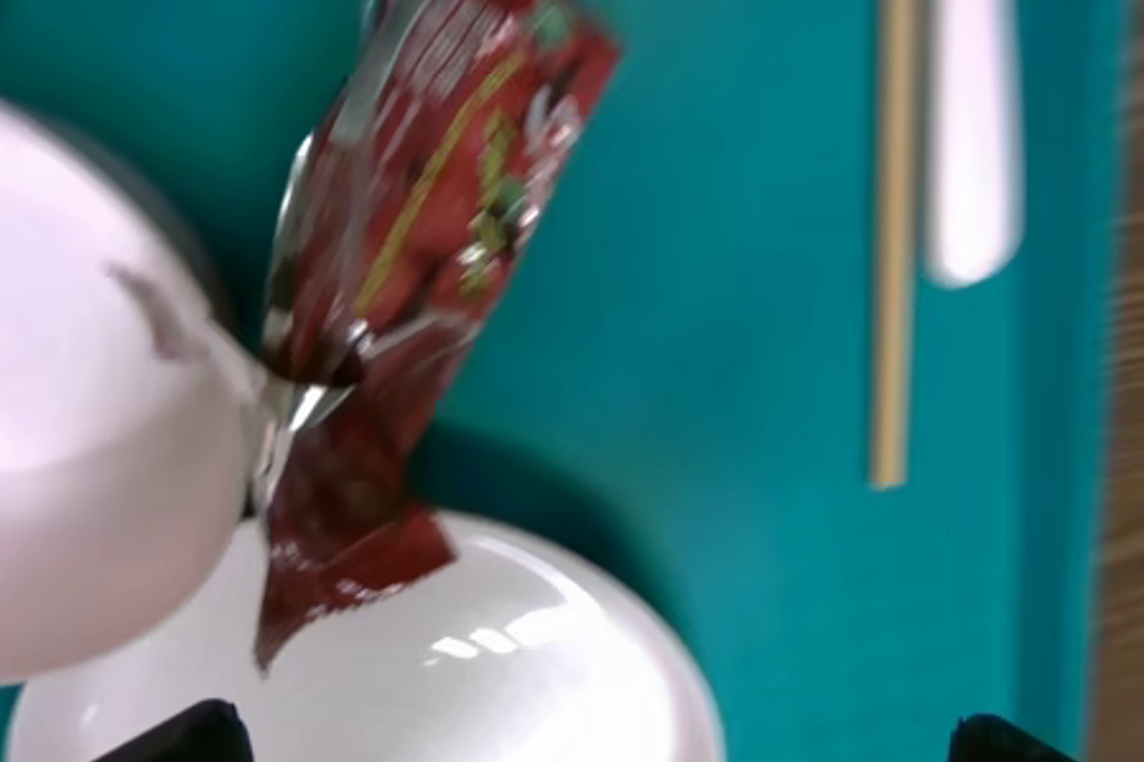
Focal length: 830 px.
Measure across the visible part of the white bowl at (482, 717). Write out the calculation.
Actual size: about 17.7 cm
Edges: (16, 712), (714, 712)
Size in the image = 714 - 16 = 698 px
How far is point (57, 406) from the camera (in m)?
0.19
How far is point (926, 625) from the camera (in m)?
0.25
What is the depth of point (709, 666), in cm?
24.3
